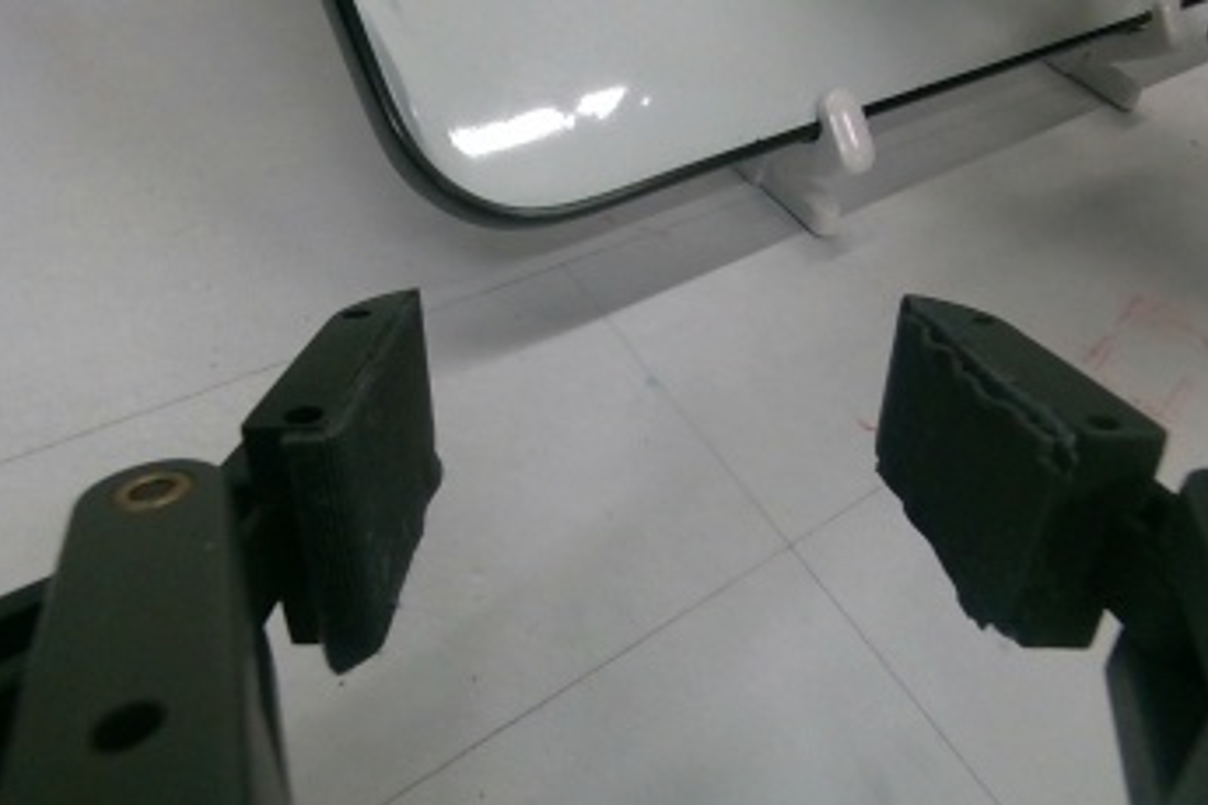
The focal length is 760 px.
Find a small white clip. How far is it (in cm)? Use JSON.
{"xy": [800, 173], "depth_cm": 21.4}
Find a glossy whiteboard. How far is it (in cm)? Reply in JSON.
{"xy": [554, 99], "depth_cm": 16.4}
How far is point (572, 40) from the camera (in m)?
0.17
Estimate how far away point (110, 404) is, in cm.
15.6
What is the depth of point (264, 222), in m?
0.19
